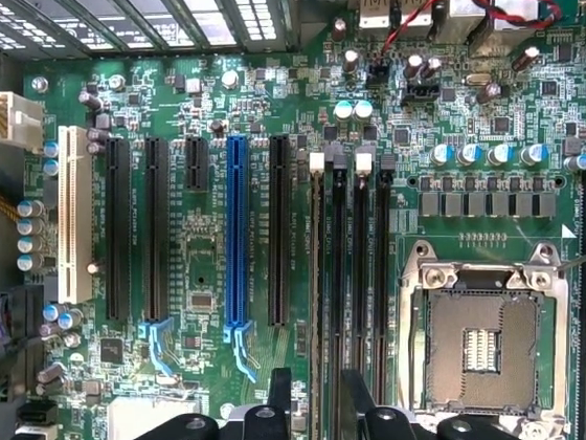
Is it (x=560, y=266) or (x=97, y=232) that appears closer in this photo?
(x=560, y=266)

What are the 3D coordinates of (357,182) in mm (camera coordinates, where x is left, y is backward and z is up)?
(-30, -194, 17)

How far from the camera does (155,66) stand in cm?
20.7

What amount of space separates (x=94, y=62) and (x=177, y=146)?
0.062 m

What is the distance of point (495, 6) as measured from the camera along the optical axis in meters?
0.165

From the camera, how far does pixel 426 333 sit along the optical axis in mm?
196

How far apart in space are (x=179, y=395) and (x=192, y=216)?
0.091m

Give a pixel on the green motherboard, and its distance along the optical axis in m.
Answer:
(202, 272), 0.206 m

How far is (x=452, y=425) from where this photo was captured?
0.093 meters

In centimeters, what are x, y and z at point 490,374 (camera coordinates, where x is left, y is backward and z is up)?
(-9.3, -19.3, -7.3)

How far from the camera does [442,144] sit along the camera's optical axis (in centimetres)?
18.8

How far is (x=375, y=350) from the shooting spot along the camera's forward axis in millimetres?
197

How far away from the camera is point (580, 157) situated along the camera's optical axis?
184mm

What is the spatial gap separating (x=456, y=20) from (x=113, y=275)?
0.635ft

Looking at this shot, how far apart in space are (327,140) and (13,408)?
0.211 meters

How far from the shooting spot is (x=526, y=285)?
0.191 metres
